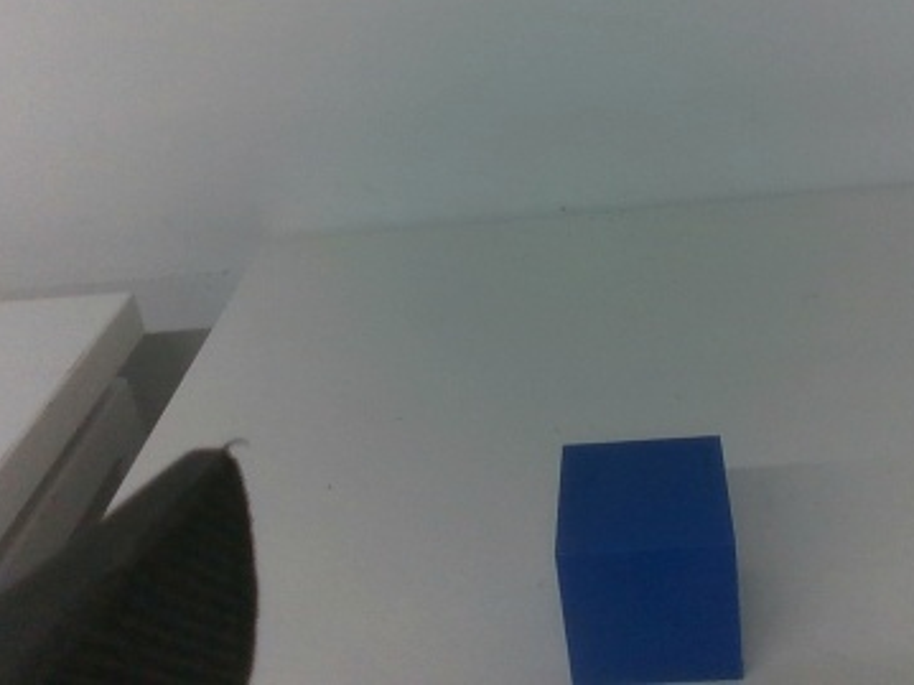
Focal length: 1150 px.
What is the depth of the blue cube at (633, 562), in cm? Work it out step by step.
Real size ~ 4.9 cm
Endpoints: (556, 567), (736, 556)
Size in the image = sqrt((736 - 556)**2 + (567 - 556)**2) = 180 px
Depth = focal length * real size / size in the image = 1150 * 4.9 / 180 = 31.3 cm
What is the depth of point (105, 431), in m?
0.538
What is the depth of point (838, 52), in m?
0.591
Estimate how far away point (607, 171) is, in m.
0.624
